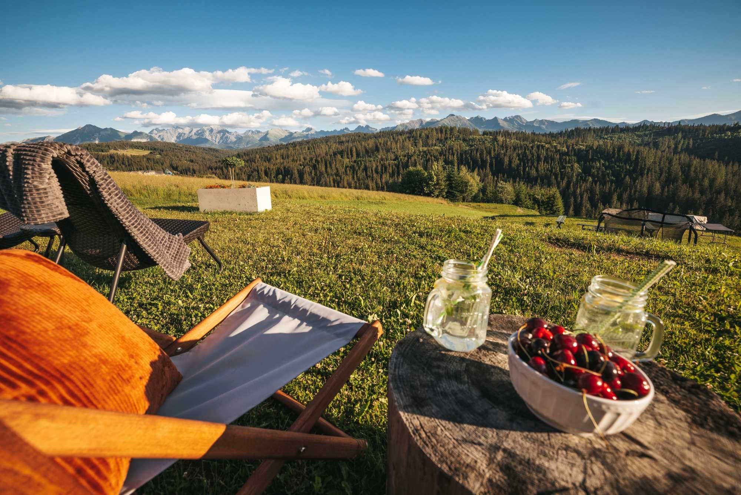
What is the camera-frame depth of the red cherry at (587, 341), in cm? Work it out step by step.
Edge pixels: (576, 335), (599, 348)
Real size parallel to the image plane ≈ 3.3 cm
Size in pixels = √((599 − 576)² + (348 − 335)²) = 26 px
Focal length ≈ 390 px
Distance = focal length × real size / size in pixels = 390 × 3.3 / 26 = 49.5 cm
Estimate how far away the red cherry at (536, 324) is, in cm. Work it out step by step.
Edge pixels: (524, 327), (545, 321)
Real size parallel to the image plane ≈ 3.0 cm
Size in pixels = √((545 − 524)² + (327 − 321)²) = 22 px
Distance = focal length × real size / size in pixels = 390 × 3.0 / 22 = 53.2 cm
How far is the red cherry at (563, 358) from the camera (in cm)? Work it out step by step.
Edge pixels: (552, 355), (576, 361)
Real size parallel to the image plane ≈ 2.8 cm
Size in pixels = √((576 − 552)² + (361 − 355)²) = 25 px
Distance = focal length × real size / size in pixels = 390 × 2.8 / 25 = 43.7 cm
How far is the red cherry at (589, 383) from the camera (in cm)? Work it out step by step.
Edge pixels: (577, 383), (603, 383)
Real size parallel to the image plane ≈ 2.9 cm
Size in pixels = 603 − 577 = 26 px
Distance = focal length × real size / size in pixels = 390 × 2.9 / 26 = 43.5 cm
